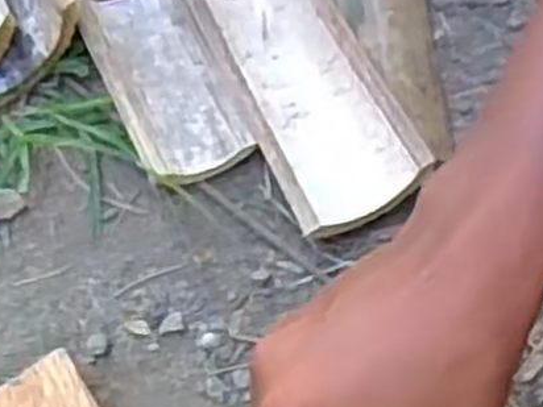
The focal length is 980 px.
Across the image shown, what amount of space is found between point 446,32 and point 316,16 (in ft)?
0.283

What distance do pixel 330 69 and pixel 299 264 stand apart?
0.115 meters

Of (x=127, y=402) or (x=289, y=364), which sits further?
(x=127, y=402)

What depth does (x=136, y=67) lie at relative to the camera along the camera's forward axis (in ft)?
1.867

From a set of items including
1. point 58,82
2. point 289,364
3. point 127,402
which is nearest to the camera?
point 289,364

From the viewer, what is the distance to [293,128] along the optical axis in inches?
21.77

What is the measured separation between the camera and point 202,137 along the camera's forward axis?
0.552 m

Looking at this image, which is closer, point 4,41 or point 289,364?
point 289,364

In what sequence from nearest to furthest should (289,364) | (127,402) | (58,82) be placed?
(289,364), (127,402), (58,82)

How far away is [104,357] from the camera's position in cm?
50.9

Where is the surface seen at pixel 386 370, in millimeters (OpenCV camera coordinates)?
(37, 54, 321)

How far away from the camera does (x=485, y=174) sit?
0.337 metres

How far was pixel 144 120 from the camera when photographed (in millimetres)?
543

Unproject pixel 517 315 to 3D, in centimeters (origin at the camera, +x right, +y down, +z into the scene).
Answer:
(7.9, 3.6, 32.4)

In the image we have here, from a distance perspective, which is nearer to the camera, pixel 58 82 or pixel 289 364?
pixel 289 364

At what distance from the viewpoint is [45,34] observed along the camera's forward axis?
55.2cm

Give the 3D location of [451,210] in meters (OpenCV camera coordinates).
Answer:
(0.061, 0.002, 0.340)

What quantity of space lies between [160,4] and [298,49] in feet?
0.285

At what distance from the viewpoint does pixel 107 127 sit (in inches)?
21.86

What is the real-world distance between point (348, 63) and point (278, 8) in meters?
0.063

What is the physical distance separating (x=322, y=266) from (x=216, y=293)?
2.34 inches

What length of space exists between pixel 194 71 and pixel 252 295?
0.445 ft

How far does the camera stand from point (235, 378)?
0.506m
